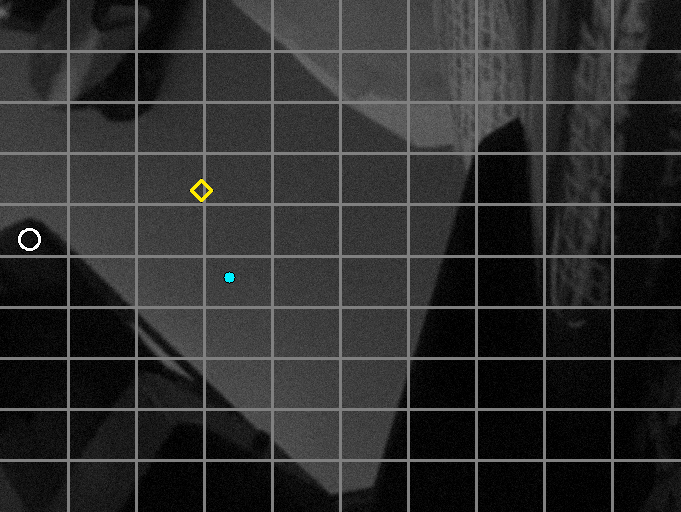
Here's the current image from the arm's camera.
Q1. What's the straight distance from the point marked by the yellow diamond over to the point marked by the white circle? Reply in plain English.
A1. Somewhere around 4.1 feet.

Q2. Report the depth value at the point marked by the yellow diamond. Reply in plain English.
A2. Around 6.1 feet.

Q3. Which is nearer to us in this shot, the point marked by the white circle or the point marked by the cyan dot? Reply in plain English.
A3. The point marked by the white circle sits closer.

